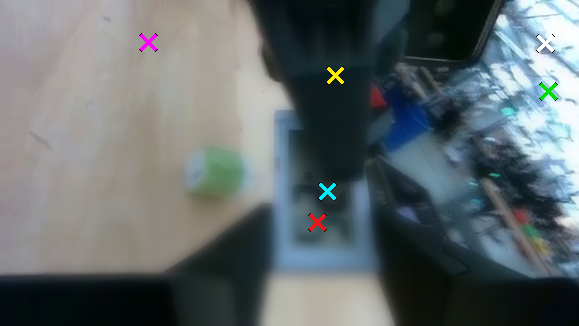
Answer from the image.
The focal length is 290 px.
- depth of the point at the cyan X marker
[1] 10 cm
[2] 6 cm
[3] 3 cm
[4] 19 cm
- 1
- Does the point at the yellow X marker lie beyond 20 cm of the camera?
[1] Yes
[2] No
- 2
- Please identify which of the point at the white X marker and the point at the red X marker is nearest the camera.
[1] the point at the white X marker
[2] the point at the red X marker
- 2
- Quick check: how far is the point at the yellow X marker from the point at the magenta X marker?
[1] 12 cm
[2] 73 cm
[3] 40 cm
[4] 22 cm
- 4
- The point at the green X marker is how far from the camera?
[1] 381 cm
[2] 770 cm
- 1
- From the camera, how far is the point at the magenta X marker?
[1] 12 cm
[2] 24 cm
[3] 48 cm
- 2
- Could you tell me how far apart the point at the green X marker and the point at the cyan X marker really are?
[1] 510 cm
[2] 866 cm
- 1
